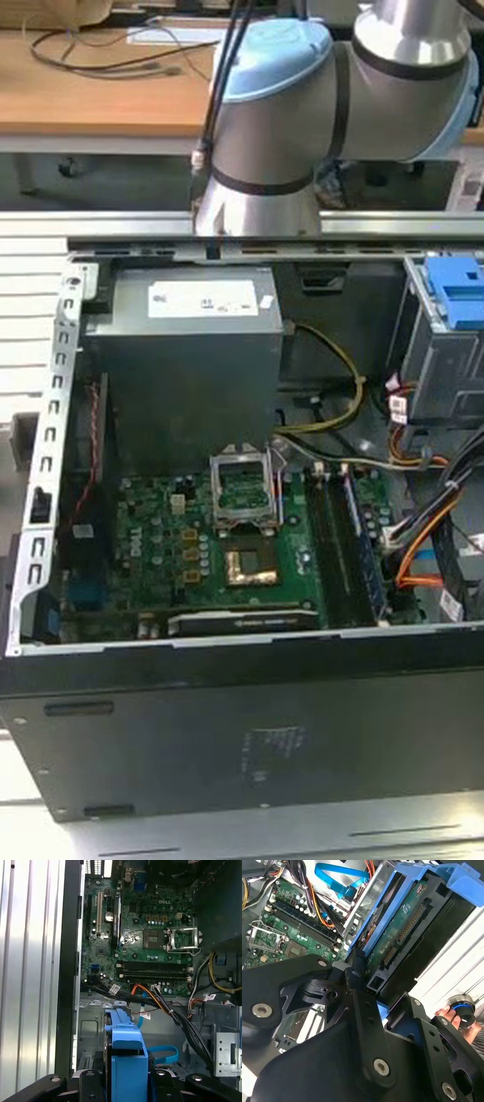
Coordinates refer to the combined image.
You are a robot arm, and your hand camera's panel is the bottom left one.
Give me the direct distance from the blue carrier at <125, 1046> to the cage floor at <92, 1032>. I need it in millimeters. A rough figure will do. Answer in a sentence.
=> Between the blue carrier at <125, 1046> and the cage floor at <92, 1032>, the distance is 316 millimetres.
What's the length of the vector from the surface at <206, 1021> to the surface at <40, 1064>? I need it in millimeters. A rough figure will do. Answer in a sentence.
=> The actual distance between the surface at <206, 1021> and the surface at <40, 1064> is close to 342 millimetres.
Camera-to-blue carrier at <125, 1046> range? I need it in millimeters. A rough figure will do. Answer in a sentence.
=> Measured from the camera, the blue carrier at <125, 1046> is 119 millimetres away.
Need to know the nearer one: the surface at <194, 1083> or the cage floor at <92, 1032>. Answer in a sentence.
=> Weighing the surface at <194, 1083> against the cage floor at <92, 1032> for camera distance, the nearer is the surface at <194, 1083>.
